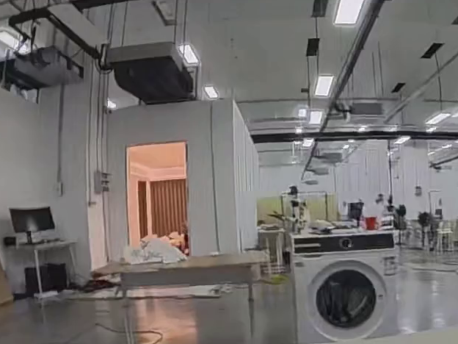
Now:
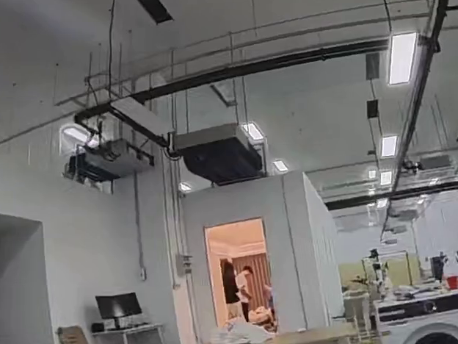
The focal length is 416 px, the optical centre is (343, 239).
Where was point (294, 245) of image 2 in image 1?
[215, 173]
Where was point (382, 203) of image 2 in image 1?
[308, 143]
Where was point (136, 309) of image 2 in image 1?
[49, 225]
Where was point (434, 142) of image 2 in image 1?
[369, 89]
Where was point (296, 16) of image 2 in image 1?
out of view
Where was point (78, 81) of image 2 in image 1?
out of view
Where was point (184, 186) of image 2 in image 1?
[111, 101]
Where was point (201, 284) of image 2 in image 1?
[117, 204]
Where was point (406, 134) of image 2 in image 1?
[343, 77]
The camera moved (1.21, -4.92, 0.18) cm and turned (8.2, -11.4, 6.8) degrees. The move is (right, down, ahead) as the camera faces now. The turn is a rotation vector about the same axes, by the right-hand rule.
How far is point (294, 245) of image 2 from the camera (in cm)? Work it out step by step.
Match in image 1: (215, 173)
Lens distortion: small
With the camera's turn undone = (215, 173) rotated by (-8.2, 11.4, -6.8) degrees = (299, 245)
Shift in x = 299 - 294 = 5 px, too small to triangulate
Depth ~ 739.1 cm
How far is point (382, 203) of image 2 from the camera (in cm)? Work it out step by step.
Match in image 1: (308, 143)
Lens distortion: small
With the camera's turn undone = (308, 143) rotated by (-8.2, 11.4, -6.8) degrees = (383, 204)
Shift in x = 383 - 382 = 1 px, too small to triangulate
Depth ~ 886.1 cm
